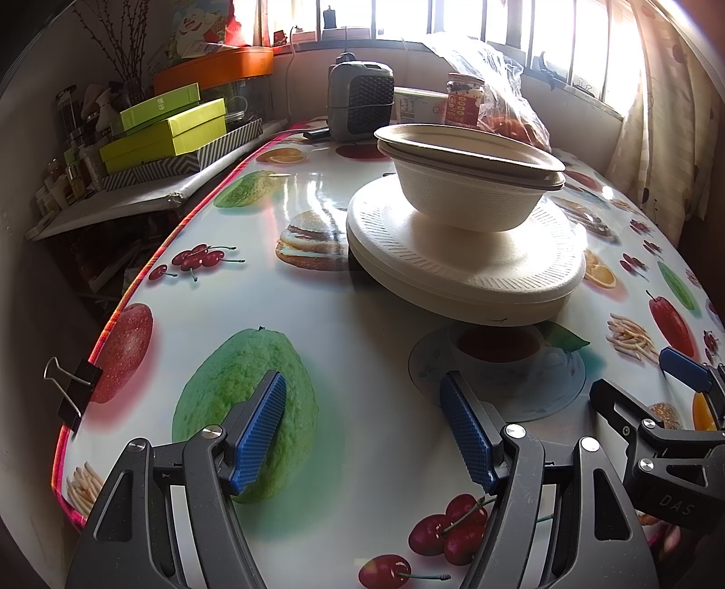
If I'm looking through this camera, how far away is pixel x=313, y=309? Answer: Its depth is about 156 mm.
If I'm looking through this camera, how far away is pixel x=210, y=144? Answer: Its depth is about 345 mm.
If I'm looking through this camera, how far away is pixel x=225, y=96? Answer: Its depth is about 431 mm.
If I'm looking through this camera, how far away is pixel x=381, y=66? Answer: Its depth is about 315 mm.
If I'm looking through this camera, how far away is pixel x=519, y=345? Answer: Its depth is about 138 mm.
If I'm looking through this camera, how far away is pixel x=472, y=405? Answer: Its depth is about 88 mm.
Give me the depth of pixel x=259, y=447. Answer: Estimated at 83 mm.
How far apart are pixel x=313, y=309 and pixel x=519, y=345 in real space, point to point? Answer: My estimate is 119 mm.
